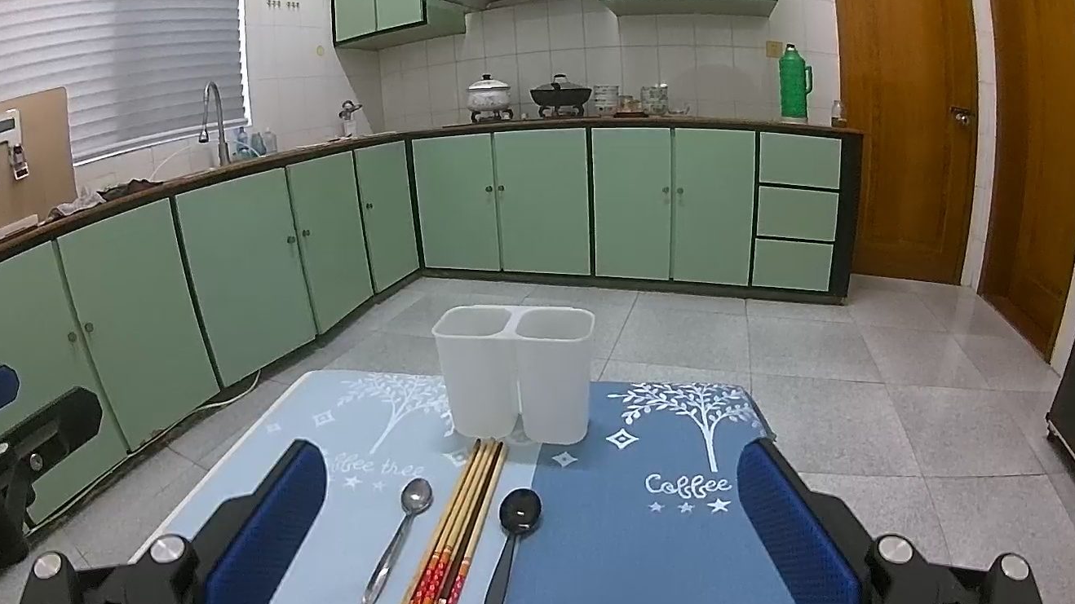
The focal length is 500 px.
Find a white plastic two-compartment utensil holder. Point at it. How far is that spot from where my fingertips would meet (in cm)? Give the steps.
Where the fingertips would meet: at (536, 442), depth ≈ 12.9 cm
White plastic two-compartment utensil holder: at (506, 359), depth ≈ 46.1 cm
Forward = object depth - fingertip depth = 46.1 - 12.9 = 33.2 cm
Right of the fingertips ≈ -2.5 cm
Down from the fingertips ≈ 1.4 cm
Distance = sqrt(forward^2 + right^2 + down^2) = sqrt(33.2^2 + (-2.5)^2 + 1.4^2) = 33.3 cm
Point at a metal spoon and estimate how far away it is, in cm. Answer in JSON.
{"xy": [415, 500], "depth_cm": 41.1}
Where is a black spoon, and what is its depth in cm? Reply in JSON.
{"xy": [519, 511], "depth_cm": 38.9}
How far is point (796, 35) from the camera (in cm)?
200.2
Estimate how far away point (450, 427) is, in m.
0.525
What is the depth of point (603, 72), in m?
2.438
